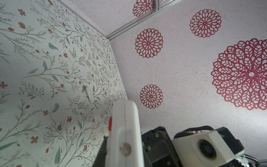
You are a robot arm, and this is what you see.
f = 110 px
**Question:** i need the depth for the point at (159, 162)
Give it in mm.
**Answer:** 180

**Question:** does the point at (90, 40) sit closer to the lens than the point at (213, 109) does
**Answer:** Yes.

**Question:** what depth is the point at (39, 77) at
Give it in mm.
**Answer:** 248

